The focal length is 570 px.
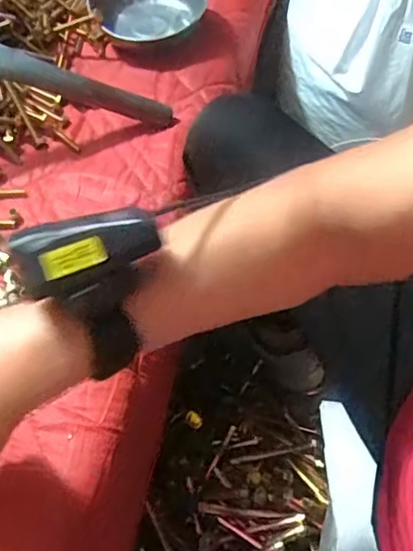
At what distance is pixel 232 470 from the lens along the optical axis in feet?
2.179

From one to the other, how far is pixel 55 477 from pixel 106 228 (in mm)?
207

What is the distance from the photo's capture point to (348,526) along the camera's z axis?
1.610 feet

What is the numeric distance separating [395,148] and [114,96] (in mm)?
338

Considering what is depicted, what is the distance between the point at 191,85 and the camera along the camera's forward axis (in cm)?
63.4

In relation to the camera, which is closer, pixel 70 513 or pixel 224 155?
pixel 70 513

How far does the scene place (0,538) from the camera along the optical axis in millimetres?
369

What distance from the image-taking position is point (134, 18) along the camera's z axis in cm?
69.3

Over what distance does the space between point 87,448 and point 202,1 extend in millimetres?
525

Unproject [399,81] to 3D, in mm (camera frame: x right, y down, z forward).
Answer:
(261, -264, 758)

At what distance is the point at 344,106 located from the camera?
78.6 centimetres

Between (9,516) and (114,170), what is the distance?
31.4 centimetres

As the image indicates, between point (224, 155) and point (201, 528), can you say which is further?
point (201, 528)

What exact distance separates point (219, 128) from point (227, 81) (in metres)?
0.177

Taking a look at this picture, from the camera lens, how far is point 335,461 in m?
0.536

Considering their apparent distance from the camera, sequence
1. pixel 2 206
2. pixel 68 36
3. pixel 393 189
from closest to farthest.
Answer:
pixel 393 189 < pixel 2 206 < pixel 68 36

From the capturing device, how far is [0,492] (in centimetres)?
38.1

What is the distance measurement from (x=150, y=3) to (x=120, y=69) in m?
0.119

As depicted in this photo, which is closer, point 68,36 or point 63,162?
point 63,162

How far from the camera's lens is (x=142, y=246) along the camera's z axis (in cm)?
27.2

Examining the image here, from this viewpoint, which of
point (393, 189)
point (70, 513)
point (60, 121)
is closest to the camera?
point (393, 189)

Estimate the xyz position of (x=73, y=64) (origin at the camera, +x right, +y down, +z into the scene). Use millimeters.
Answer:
(-155, -247, 648)

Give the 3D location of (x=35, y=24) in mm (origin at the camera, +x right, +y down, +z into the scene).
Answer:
(-207, -304, 665)
